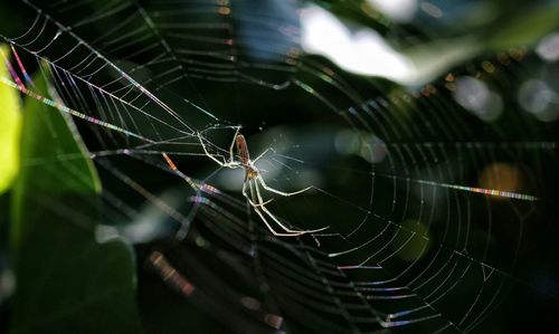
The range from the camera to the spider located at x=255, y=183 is 16.5 centimeters.
